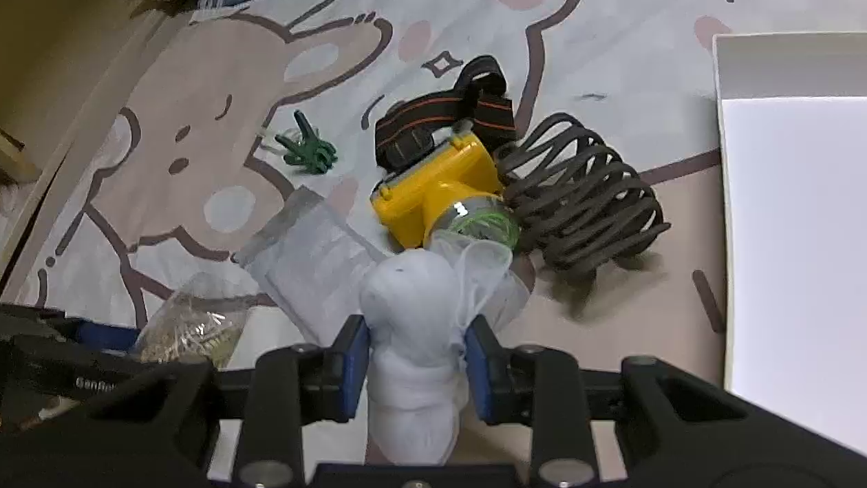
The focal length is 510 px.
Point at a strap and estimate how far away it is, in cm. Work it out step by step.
Position in the image: (403, 131)
Endpoints: (375, 128), (508, 98)
Span in pixels = sqrt((508 - 375)**2 + (128 - 98)**2) = 136 px
Physical span ~ 9.0 cm
Depth = focal length * physical span / span in pixels = 510 * 9.0 / 136 = 33.8 cm
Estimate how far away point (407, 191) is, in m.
0.294
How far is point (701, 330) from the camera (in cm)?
21.5
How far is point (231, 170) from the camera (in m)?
0.449
